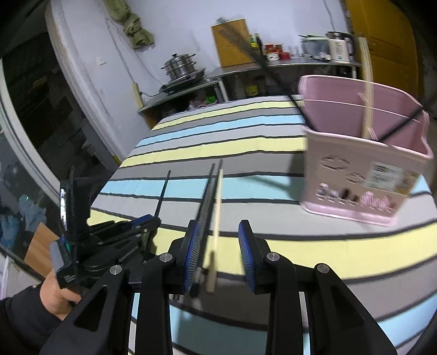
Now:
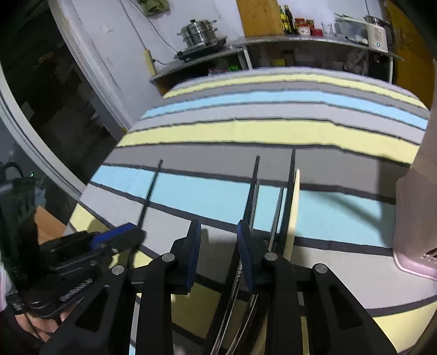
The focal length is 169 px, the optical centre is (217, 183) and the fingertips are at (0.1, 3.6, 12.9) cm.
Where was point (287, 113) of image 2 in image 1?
[235, 135]
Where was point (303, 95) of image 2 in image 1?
[249, 121]
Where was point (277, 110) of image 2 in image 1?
[230, 134]
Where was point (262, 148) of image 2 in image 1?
[216, 158]
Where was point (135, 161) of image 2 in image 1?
[136, 175]
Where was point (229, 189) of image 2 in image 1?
[196, 183]
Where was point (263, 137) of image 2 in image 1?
[218, 152]
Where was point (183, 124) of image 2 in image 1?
[169, 149]
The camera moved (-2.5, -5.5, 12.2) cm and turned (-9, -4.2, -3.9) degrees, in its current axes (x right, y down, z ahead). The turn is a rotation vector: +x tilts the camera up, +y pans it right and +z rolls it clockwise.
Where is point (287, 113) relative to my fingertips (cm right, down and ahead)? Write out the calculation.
Match in image 1: (235, 135)
Lens distortion: too large to triangulate
Depth by eye ≈ 21.0 cm
Right of the camera ≈ 9.9 cm
Down from the camera ≈ -10.0 cm
From the fingertips = (right, down, depth) - fingertips = (9.9, -10.0, 21.0) - (0.1, 3.6, 12.9) = (9.8, -13.6, 8.1) cm
Is that point where the fingertips would close? no
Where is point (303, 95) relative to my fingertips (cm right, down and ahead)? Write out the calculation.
Match in image 1: (249, 121)
Lens distortion: too large to triangulate
Depth by eye ≈ 22.7 cm
Right of the camera ≈ 14.4 cm
Down from the camera ≈ -14.7 cm
From the fingertips = (right, down, depth) - fingertips = (14.4, -14.7, 22.7) - (0.1, 3.6, 12.9) = (14.3, -18.3, 9.8) cm
Is that point where the fingertips would close? no
